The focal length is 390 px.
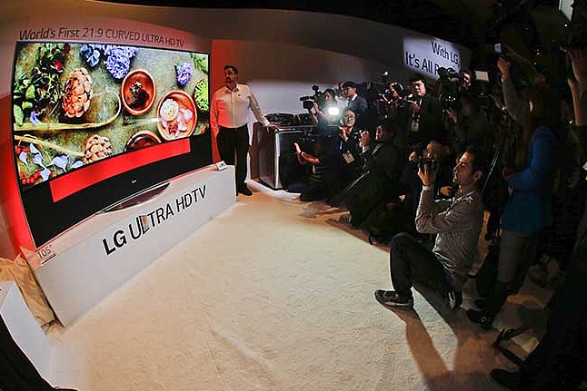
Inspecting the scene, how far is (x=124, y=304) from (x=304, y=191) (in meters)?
2.75

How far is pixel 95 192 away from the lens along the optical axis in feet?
10.7

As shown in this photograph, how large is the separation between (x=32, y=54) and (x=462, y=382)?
10.6ft

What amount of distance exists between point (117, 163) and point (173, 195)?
56 cm

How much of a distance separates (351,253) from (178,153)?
2170 millimetres

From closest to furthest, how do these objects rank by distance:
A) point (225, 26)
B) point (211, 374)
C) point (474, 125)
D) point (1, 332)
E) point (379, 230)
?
point (1, 332), point (211, 374), point (474, 125), point (379, 230), point (225, 26)

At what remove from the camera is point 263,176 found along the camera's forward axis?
5.83 m

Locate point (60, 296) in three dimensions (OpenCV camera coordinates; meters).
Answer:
(-1.49, 0.64, 2.50)

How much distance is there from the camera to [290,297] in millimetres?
2840

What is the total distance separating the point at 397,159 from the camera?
364 cm

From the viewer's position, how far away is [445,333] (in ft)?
7.98

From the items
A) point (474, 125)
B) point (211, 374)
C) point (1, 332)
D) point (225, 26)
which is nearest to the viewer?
point (1, 332)

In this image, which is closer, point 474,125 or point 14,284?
point 14,284

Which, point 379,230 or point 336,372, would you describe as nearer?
point 336,372

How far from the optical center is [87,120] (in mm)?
3073

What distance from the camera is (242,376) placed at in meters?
2.11

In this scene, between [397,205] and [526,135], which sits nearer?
[526,135]

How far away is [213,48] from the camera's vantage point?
5.11 meters

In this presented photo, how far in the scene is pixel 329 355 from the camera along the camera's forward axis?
88.8 inches

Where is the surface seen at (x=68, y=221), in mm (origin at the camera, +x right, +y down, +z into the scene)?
(-1698, 199, 2950)

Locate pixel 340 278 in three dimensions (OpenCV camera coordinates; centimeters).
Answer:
(37, 66, 310)

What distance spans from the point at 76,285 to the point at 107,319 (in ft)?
1.02

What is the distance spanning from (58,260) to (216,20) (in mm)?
3666
